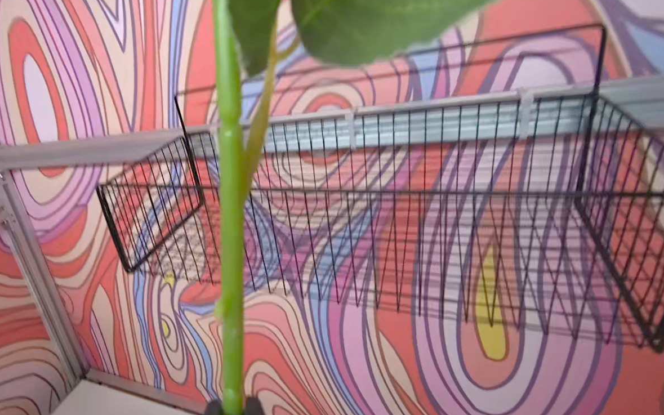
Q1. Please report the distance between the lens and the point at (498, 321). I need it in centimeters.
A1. roughly 46.2 centimeters

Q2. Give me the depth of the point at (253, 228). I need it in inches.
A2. roughly 20.0 inches

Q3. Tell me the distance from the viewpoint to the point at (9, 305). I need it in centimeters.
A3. roughly 58.0 centimeters

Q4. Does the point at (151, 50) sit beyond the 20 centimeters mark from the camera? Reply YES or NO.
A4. YES

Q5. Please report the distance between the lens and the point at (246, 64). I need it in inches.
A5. roughly 2.6 inches

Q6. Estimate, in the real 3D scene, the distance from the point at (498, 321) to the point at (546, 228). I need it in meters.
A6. roughly 0.103 meters

